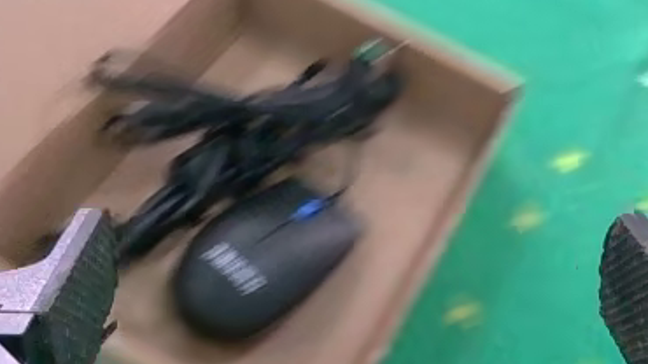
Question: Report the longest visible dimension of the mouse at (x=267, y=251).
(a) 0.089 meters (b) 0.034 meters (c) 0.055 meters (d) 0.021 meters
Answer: a

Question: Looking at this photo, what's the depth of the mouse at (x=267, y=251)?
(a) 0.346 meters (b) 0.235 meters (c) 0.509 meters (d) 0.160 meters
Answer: a

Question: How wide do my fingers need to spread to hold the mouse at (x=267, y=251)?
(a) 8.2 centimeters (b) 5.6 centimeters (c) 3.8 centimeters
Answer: b

